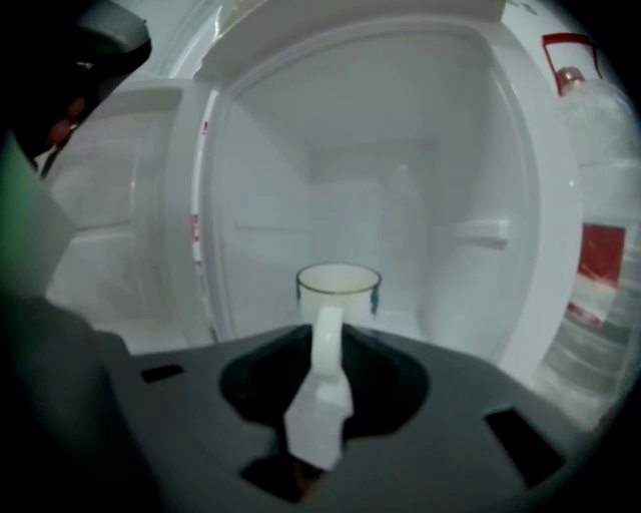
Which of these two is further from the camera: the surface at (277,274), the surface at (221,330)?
surface at (277,274)
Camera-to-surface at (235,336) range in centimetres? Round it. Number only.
15
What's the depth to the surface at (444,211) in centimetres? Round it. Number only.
16
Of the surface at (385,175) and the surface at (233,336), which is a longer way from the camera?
surface at (385,175)
